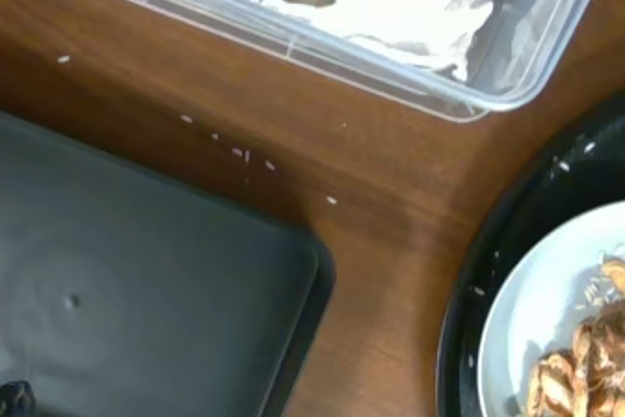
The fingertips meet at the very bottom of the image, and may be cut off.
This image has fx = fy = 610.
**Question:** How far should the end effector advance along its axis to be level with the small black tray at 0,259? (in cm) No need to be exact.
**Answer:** 23 cm

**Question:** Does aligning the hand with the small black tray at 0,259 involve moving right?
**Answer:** No

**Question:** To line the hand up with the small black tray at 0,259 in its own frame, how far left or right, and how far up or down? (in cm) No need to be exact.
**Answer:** 20 cm left; 11 cm down

